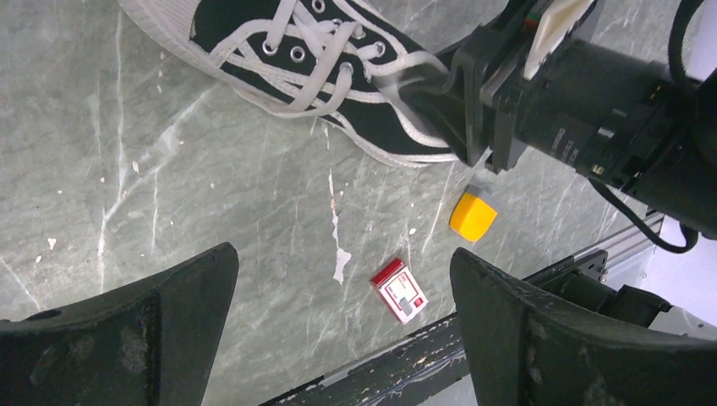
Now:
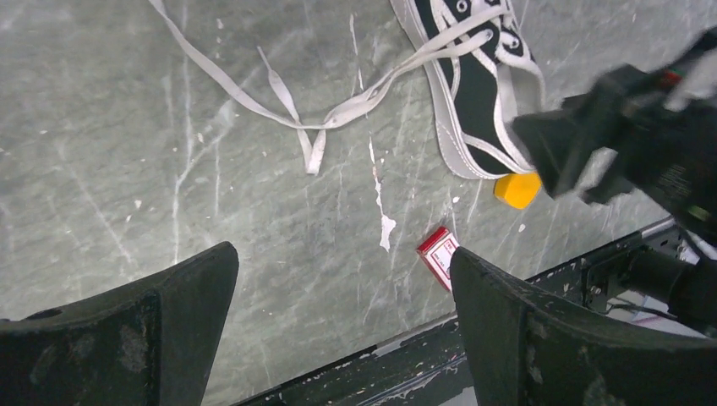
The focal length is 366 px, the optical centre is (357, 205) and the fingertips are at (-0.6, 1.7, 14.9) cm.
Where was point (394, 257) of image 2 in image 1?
[347, 289]
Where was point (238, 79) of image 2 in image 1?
[183, 102]
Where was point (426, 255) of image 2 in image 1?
[379, 287]
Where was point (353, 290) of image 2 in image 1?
[302, 324]
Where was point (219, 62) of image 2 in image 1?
[162, 81]
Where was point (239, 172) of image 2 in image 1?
[182, 206]
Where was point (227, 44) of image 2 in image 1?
[171, 61]
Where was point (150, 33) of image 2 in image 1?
[73, 42]
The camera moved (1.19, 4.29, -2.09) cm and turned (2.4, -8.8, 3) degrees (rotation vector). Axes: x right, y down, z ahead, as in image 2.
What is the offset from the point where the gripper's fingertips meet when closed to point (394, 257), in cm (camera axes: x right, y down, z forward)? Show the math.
Match in image 1: (347, 289)
Lens distortion: small
With the camera's turn undone = (347, 289) rotated by (-2.4, 8.8, -3) degrees = (409, 305)
Shift in y = 305 − 257 = 48 px
Pixels from centre = 305 − 205 = 100 px
Depth = (focal length × move down − pixels from centre × move ahead) / shift = (366 × 4.29 − 100 × (-2.09)) / 48 = (1570.14 − (-209)) / 48 = 1779.14 / 48 = 37.1 cm
Right of the camera = (x − centre x) × depth / focal length = (394 − 357) × 37.1 / 366 = 3.8 cm
Down from the camera = (y − centre y) × depth / focal length = (257 − 205) × 37.1 / 366 = 5.3 cm
From the fingertips = (right, down, depth) − fingertips = (3.8, 5.3, 37.1) − (-0.6, 1.7, 14.9) = (4.4, 3.6, 22.2) cm
Between the fingers? no
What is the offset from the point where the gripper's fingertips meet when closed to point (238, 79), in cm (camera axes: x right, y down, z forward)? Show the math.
Match in image 1: (183, 102)
Lens distortion: small
With the camera's turn undone = (183, 102) rotated by (-2.4, 8.8, -3) degrees = (245, 131)
Shift in y = 131 − 79 = 52 px
Pixels from centre = 131 − 205 = -74 px
Depth = (focal length × move down − pixels from centre × move ahead) / shift = (366 × 4.29 − (-74) × (-2.09)) / 52 = (1570.14 − 154.66) / 52 = 1415.48 / 52 = 27.2 cm
Right of the camera = (x − centre x) × depth / focal length = (238 − 357) × 27.2 / 366 = -8.8 cm
Down from the camera = (y − centre y) × depth / focal length = (79 − 205) × 27.2 / 366 = -9.4 cm
From the fingertips = (right, down, depth) − fingertips = (-8.8, -9.4, 27.2) − (-0.6, 1.7, 14.9) = (-8.2, -11.1, 12.3) cm
Between the fingers? no
